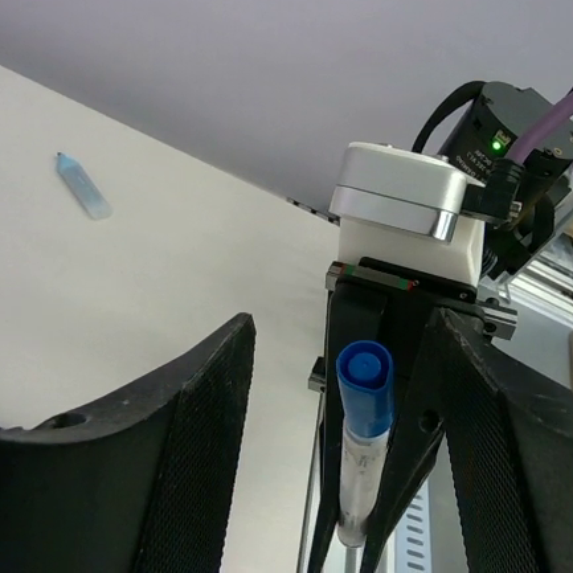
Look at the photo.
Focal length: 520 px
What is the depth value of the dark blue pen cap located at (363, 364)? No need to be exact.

Looks like 14 cm.

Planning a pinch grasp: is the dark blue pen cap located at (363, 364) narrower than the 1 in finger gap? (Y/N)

Y.

